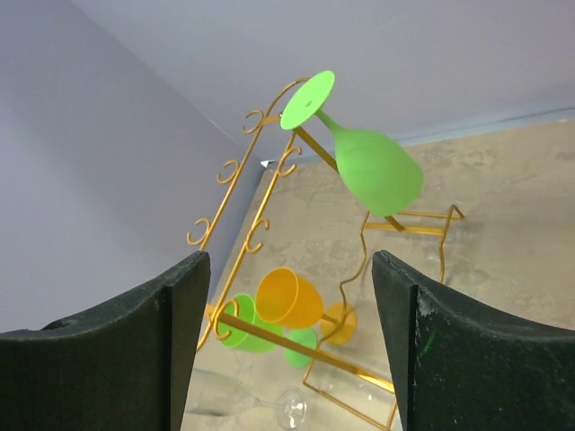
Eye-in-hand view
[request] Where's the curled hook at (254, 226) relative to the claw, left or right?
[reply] The curled hook at (254, 226)? left.
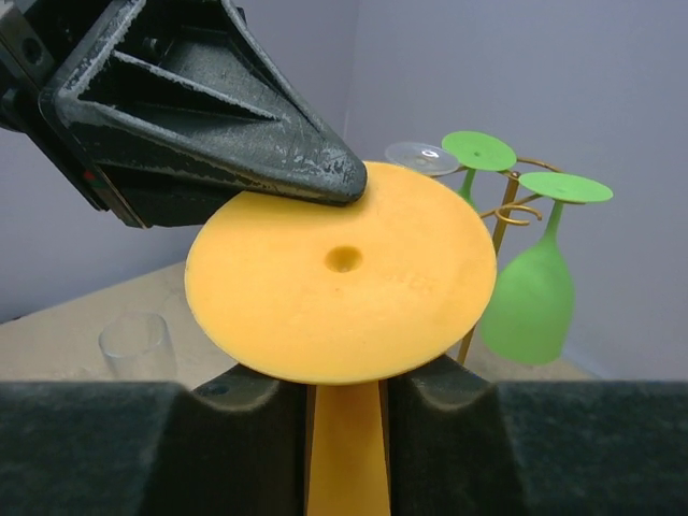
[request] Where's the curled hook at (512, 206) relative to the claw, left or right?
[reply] The curled hook at (512, 206)? right.
